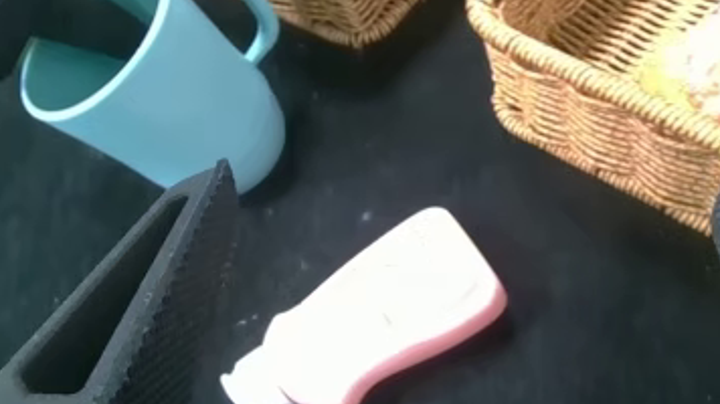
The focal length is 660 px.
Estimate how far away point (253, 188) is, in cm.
33.6
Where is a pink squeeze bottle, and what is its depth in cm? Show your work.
Location: (381, 316)
Edge pixels: (326, 282), (389, 376)
Span in the image = sqrt((389 - 326)^2 + (376 - 282)^2) = 113 px
Actual span: about 4.6 cm
Distance from the camera = focal length * actual span / span in the image = 660 * 4.6 / 113 = 26.9 cm
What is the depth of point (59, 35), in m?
0.269
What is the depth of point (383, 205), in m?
0.311
